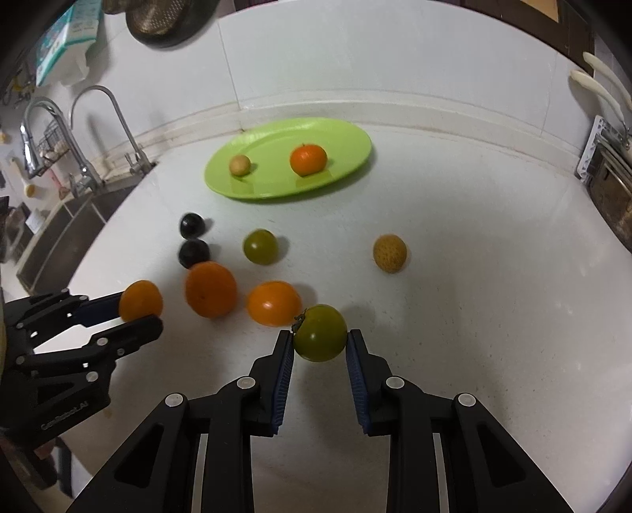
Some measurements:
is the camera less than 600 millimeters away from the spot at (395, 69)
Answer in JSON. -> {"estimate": true}
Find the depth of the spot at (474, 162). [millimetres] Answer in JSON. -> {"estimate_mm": 268}
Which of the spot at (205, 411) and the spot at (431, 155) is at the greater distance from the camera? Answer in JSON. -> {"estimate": "spot at (431, 155)"}
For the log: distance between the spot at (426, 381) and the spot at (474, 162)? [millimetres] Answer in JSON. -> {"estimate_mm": 303}
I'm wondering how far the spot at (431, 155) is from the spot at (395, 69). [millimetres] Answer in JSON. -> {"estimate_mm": 162}
